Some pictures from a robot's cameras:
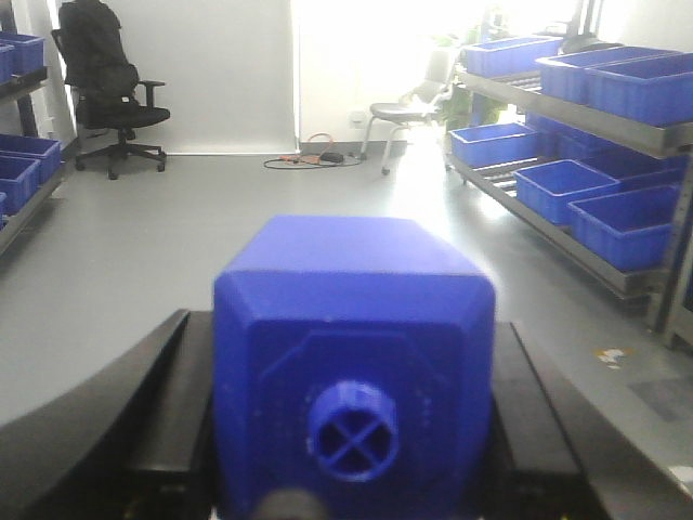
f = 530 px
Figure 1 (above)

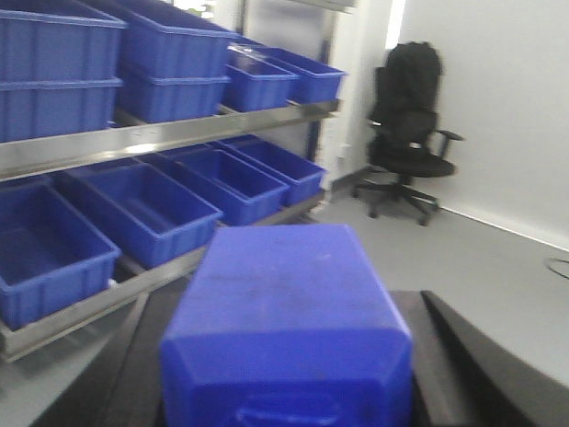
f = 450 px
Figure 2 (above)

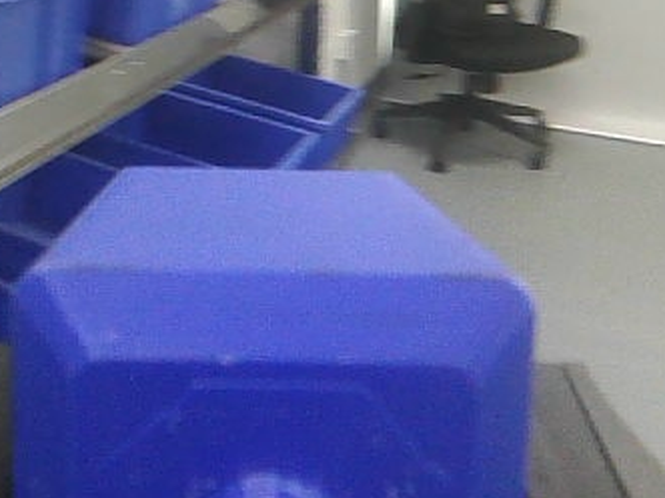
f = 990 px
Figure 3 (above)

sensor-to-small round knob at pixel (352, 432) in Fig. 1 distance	7.2 cm.
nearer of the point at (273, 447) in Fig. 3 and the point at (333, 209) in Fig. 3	The point at (273, 447) in Fig. 3.
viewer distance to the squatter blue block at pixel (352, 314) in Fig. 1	7.4 cm.
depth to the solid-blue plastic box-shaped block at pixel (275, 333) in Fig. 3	8.0 cm.
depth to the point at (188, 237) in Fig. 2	155.7 cm.
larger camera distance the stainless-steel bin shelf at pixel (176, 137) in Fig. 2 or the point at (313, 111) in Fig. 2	The point at (313, 111) in Fig. 2.
